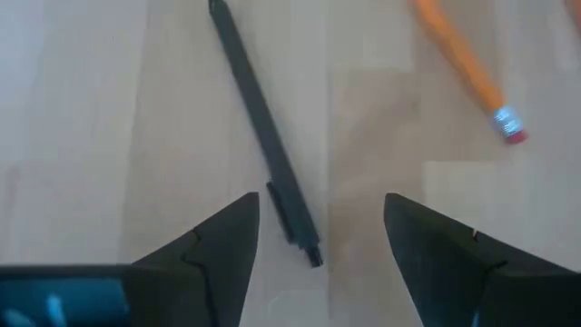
**Question:** In this picture, how far from the camera is the pencil at (472, 73)? Report lengths in centimetres.
**Answer:** 15.7 cm.

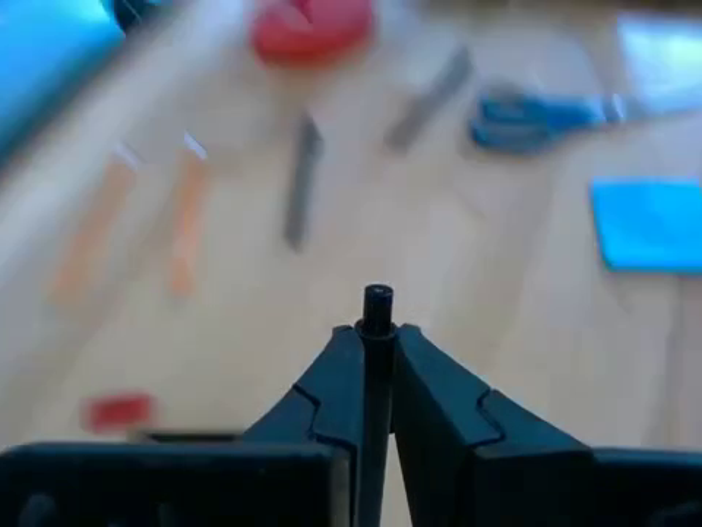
**Question:** In this picture, how far from the camera is the black pen at (375, 314)? Report lengths in centimetres.
**Answer:** 10.3 cm.

